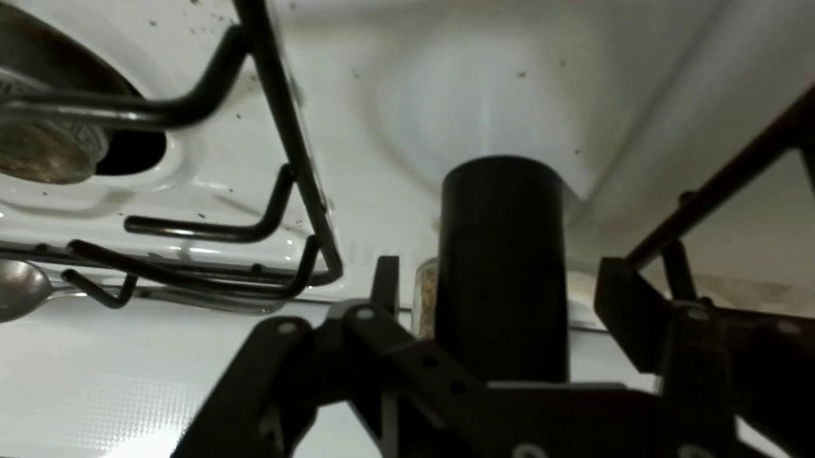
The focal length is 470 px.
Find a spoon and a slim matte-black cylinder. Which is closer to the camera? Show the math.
Spoon: at (29, 290), depth ≈ 26.6 cm
Slim matte-black cylinder: at (502, 325), depth ≈ 12.5 cm
Comparison: 12.5 < 26.6
Closer: slim matte-black cylinder
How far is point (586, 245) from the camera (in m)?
0.189
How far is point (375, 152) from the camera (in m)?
0.152
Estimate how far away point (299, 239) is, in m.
0.254
